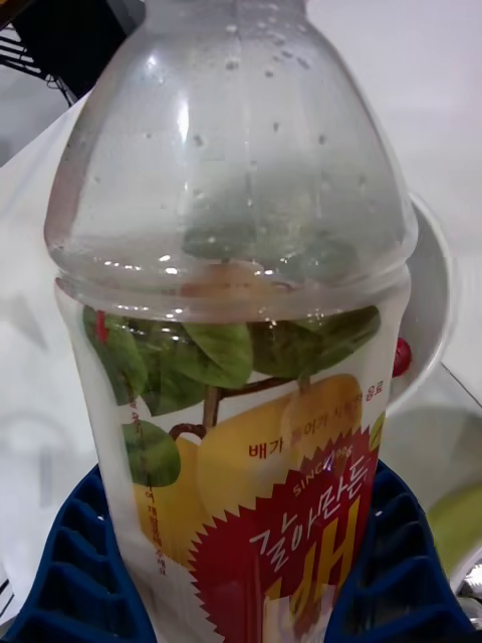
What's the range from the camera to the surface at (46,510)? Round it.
51 cm.
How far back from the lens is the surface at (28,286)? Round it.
61 cm.
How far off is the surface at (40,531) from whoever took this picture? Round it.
50 cm.
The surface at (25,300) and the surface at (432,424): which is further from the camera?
The surface at (25,300).
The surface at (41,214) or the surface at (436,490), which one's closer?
The surface at (436,490).
